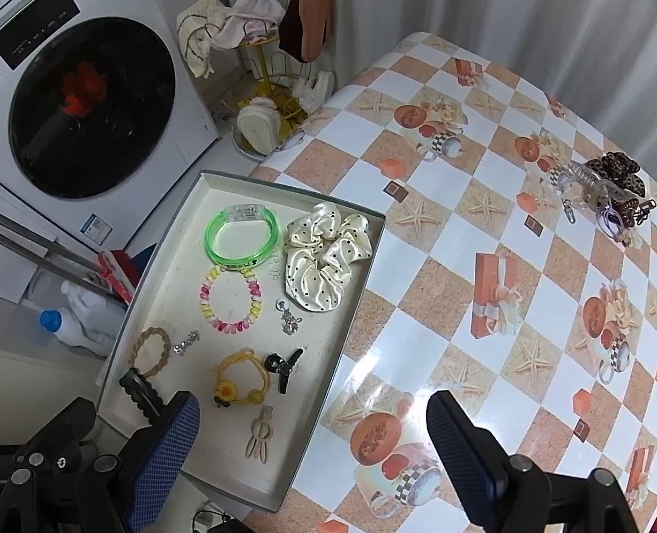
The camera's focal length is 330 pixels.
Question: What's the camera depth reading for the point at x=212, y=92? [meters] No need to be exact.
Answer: 1.19 m

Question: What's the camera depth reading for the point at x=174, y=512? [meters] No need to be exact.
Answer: 0.67 m

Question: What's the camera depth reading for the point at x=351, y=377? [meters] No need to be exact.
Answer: 0.29 m

